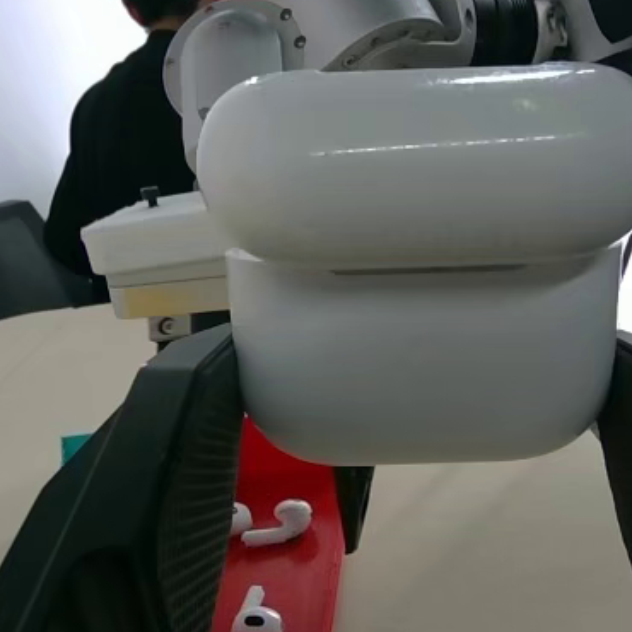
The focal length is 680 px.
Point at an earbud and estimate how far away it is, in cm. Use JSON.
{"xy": [294, 514], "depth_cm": 29.9}
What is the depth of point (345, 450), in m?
0.089
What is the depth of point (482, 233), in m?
0.075
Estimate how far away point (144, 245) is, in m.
0.173
